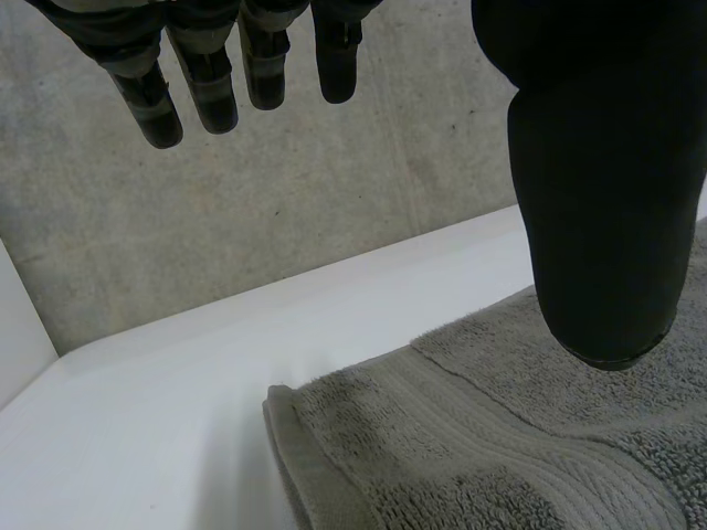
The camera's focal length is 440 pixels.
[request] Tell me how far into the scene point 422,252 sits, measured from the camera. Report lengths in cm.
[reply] 60.5cm
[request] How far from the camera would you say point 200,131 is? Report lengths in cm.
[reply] 60.5cm
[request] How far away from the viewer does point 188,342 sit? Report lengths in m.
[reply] 0.498m
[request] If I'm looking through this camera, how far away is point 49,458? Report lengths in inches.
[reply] 12.6in
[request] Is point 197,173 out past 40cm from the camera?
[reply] yes
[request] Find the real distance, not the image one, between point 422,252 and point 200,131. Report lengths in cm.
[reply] 35.4cm
